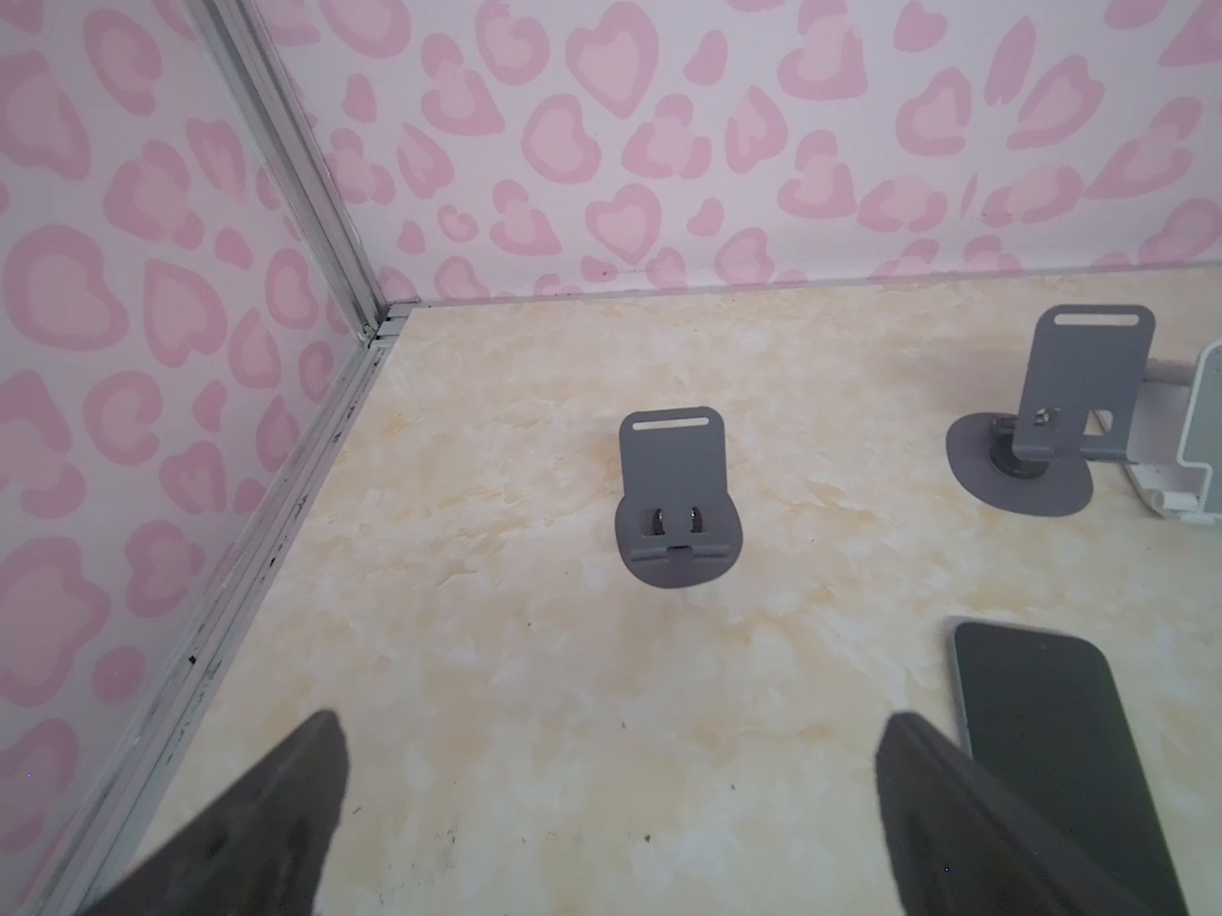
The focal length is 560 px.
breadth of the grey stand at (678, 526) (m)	0.06
